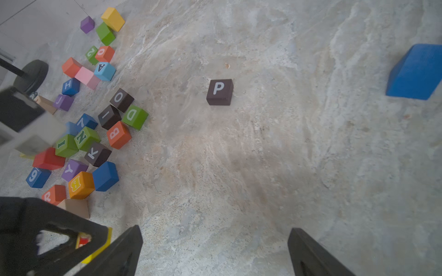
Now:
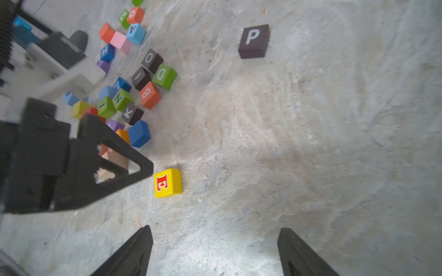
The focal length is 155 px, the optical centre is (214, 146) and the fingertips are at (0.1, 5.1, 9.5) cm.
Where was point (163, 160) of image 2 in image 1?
[132, 205]
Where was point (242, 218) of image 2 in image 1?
[217, 265]
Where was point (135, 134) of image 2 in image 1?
[100, 178]
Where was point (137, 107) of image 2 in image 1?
[103, 146]
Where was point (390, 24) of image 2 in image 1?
[322, 89]
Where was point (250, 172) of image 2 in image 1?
[223, 215]
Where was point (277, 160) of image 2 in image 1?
[247, 202]
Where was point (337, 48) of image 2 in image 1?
[287, 103]
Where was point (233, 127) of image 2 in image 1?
[205, 169]
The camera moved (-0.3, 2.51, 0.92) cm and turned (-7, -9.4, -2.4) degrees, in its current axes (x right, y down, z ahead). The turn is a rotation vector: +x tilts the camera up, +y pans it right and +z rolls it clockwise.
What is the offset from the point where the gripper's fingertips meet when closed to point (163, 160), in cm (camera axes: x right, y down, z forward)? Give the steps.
Match in image 1: (132, 205)
Lens distortion: small, but non-square pixels can throw off triangulation
Depth ≈ 22.7 cm
Right of the camera ≈ -7.5 cm
Down from the camera ≈ 1.9 cm
From the fingertips = (right, down, depth) − fingertips = (-7.5, 1.9, 22.7) − (0.1, 5.1, 9.5) = (-7.6, -3.2, 13.2) cm
Between the fingers? no
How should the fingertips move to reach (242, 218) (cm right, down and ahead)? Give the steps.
Match in image 1: (217, 265)
Lens distortion: small, but non-square pixels can throw off triangulation
Depth ≈ 16.1 cm
Right of the camera ≈ 2.9 cm
Down from the camera ≈ 7.0 cm
From the fingertips = (right, down, depth) − fingertips = (2.9, 7.0, 16.1) − (0.1, 5.1, 9.5) = (2.8, 1.9, 6.6) cm
Between the fingers? no
